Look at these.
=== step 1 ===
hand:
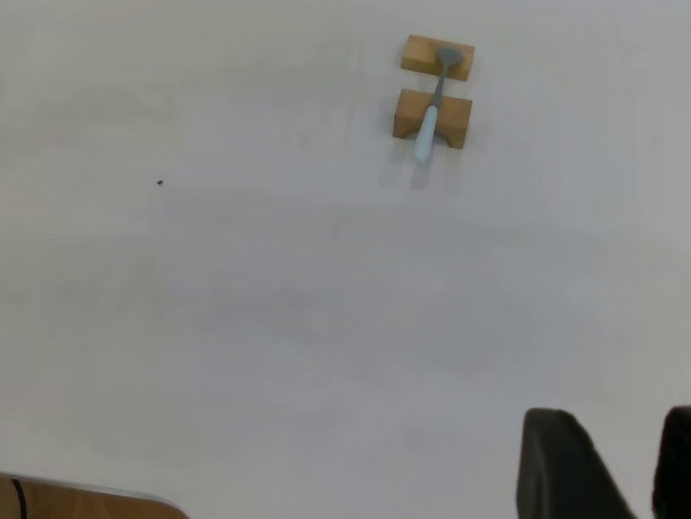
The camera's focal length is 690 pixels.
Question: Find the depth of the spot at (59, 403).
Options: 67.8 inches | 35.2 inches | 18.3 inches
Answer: 18.3 inches

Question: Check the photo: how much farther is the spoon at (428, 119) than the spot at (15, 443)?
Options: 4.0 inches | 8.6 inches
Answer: 4.0 inches

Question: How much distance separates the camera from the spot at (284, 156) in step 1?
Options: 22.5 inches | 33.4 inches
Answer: 22.5 inches

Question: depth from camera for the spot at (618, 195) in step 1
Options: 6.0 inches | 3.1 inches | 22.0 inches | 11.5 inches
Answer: 22.0 inches

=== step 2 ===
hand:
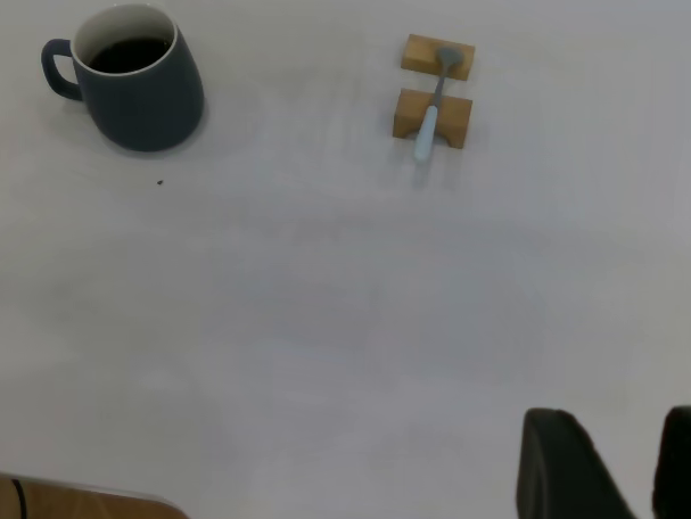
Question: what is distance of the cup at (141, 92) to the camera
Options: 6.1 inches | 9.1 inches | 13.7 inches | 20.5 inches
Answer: 20.5 inches

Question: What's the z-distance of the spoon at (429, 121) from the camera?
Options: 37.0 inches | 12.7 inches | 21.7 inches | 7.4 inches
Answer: 21.7 inches

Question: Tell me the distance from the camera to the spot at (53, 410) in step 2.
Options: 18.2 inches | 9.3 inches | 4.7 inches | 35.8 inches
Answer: 18.2 inches

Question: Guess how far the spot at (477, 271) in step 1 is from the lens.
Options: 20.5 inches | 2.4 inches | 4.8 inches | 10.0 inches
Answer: 20.5 inches

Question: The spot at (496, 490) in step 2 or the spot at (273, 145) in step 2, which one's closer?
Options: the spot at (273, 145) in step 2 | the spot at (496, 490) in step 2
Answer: the spot at (496, 490) in step 2

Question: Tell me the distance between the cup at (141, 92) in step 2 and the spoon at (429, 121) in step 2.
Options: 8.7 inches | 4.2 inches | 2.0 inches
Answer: 8.7 inches

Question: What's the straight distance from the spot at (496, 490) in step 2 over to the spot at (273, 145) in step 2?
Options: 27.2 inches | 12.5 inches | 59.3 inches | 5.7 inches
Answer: 12.5 inches

